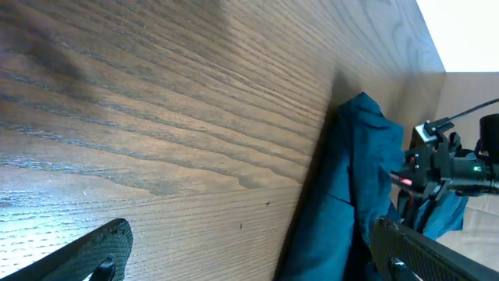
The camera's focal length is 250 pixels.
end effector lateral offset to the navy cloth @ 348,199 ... 11.2 centimetres to the right.
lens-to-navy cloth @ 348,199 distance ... 28.9 centimetres.
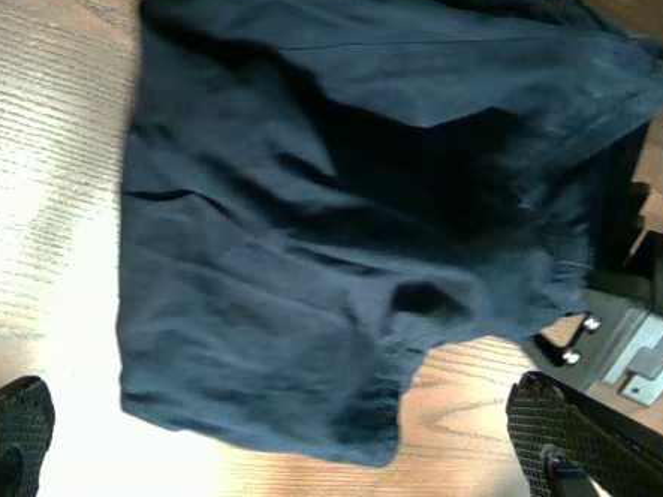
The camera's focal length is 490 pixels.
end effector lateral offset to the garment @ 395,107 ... 6.1 centimetres to the right.
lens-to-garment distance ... 26.1 centimetres.
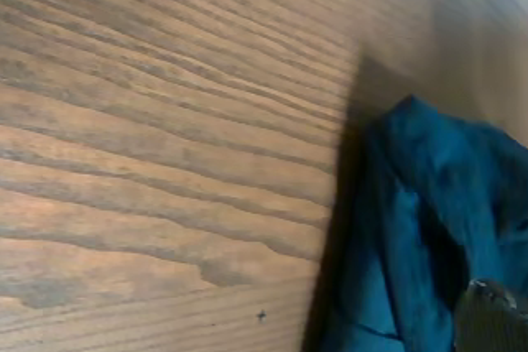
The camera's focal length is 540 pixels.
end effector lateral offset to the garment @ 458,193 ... 13.1 centimetres to the right.
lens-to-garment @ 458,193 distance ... 27.5 centimetres.
